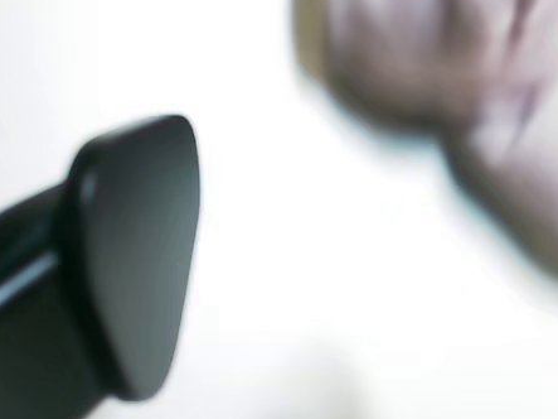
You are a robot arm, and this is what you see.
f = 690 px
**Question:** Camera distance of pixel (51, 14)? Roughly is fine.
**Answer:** 21 cm

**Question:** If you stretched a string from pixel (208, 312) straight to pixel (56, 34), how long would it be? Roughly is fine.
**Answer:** 9 cm

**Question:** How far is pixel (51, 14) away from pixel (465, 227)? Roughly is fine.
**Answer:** 14 cm

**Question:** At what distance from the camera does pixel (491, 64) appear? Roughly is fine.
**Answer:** 19 cm

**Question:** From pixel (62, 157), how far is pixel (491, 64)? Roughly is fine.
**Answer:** 12 cm

